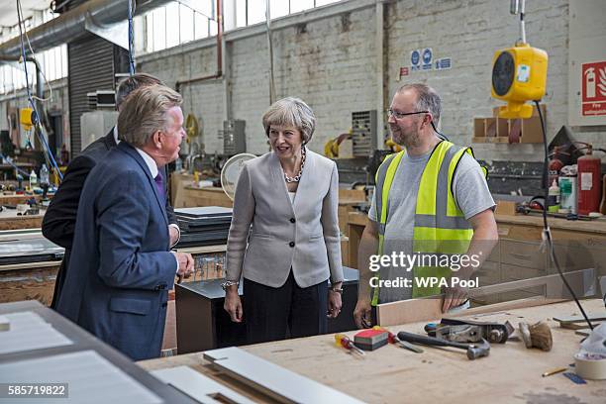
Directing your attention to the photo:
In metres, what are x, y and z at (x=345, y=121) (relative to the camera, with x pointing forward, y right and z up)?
(7.17, 0.43, 0.83)

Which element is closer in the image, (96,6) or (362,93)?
(362,93)

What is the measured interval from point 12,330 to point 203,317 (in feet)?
5.25

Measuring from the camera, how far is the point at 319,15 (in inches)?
290

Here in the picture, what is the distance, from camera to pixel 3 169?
347 inches

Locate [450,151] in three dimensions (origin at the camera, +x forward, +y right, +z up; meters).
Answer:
(2.30, 0.49, 0.17)

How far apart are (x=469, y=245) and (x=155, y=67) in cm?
943

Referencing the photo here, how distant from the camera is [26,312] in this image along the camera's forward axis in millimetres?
1250

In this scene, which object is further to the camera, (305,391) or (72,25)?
(72,25)

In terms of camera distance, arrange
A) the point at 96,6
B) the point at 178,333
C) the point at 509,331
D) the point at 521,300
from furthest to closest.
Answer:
the point at 96,6 → the point at 178,333 → the point at 521,300 → the point at 509,331

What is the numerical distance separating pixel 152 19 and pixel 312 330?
934cm

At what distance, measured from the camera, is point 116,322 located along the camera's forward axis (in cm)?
189

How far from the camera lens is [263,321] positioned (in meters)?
2.47

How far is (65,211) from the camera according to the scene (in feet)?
6.95

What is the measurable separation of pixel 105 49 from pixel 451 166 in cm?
959

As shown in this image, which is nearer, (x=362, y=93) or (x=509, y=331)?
(x=509, y=331)

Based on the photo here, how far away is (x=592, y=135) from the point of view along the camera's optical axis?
473 cm

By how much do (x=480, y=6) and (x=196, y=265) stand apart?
11.5 ft

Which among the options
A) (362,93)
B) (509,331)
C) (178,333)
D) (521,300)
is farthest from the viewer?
(362,93)

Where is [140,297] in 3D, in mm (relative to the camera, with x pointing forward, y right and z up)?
(1911, -446, -262)

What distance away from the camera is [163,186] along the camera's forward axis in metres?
2.28

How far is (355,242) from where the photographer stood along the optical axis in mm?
5492

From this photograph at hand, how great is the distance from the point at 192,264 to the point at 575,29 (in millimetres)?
3684
